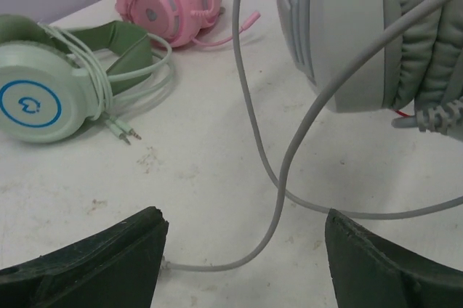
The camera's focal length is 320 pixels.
Q1. Sweeping left in the camera image, does the gripper travel away from or toward the pink headphones at (174, 18)?
A1. toward

Q2. Is the pink headphones at (174, 18) inside a full-height crop that spans from the image's right edge to the gripper?
A2. no

Q3. Is more or less of the headset at (41, 85) found on the photo's left half than on its right half?
A3. more

